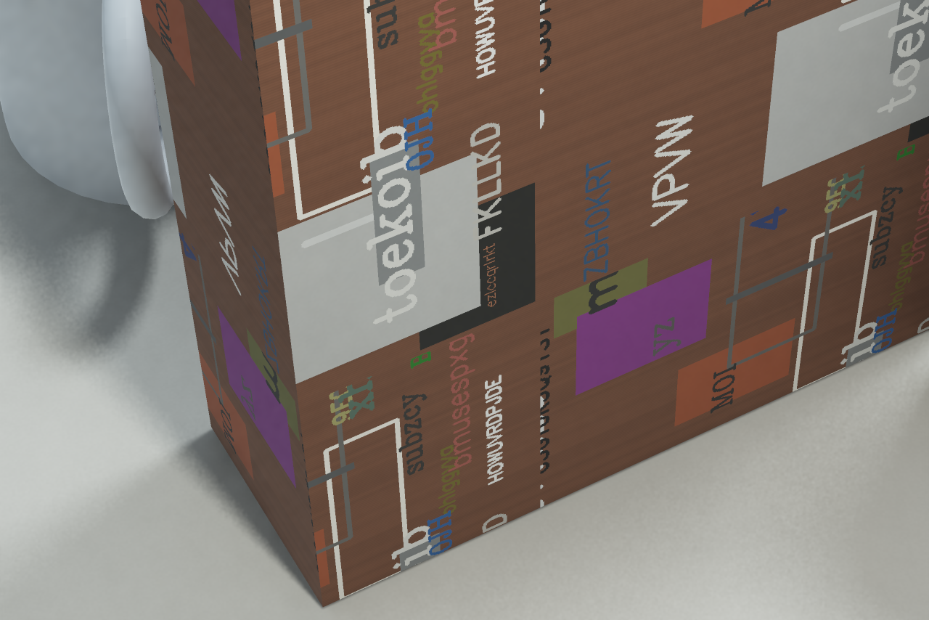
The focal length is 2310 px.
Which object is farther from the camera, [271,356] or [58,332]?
[58,332]

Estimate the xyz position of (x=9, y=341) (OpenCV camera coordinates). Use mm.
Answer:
(-102, 7, 517)

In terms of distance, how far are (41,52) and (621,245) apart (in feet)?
0.508

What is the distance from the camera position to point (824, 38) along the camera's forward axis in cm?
42.4

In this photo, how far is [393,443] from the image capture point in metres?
0.440

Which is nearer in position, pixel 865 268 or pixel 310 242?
pixel 310 242

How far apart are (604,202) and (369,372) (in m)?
0.053

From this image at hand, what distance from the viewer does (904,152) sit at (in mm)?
461

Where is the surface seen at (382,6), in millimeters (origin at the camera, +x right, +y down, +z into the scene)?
(-13, -48, 362)

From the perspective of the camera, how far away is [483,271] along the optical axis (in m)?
0.419

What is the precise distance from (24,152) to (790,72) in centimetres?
20.9

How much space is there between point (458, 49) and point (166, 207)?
142 mm

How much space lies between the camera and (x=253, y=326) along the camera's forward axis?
0.426 m

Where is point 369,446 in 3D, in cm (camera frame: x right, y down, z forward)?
(-1.8, 2.6, 43.7)

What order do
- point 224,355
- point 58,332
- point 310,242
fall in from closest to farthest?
point 310,242, point 224,355, point 58,332

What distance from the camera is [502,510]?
18.67 inches

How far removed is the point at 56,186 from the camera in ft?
1.803

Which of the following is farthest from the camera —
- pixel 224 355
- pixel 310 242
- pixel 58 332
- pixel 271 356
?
pixel 58 332

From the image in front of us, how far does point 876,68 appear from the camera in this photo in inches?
17.23

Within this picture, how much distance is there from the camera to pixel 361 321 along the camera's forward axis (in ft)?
1.350

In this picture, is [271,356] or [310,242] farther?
[271,356]

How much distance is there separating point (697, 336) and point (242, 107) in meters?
0.130

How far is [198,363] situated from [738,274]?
0.412 feet
